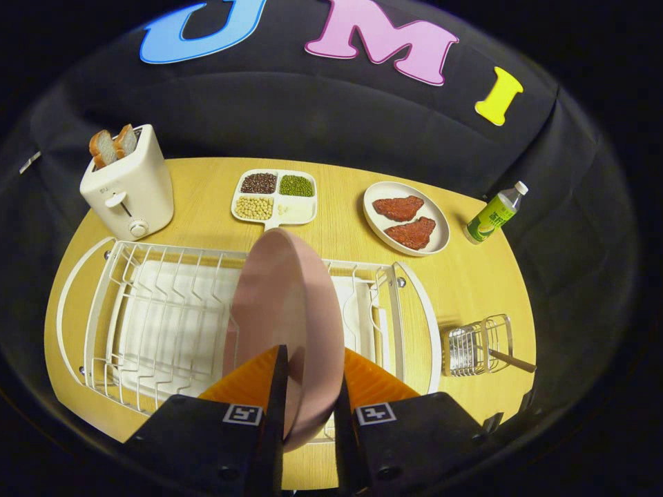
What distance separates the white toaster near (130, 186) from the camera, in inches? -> About 7.9 in from the camera.
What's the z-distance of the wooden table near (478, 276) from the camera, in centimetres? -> That's 42.2 cm.
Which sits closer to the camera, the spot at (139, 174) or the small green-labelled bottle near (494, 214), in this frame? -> The spot at (139, 174) is in front.
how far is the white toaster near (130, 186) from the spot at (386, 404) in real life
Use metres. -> It's about 0.360 m.
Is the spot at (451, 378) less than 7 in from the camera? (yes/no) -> No.
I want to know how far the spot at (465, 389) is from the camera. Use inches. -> Estimated at 10.3 in.
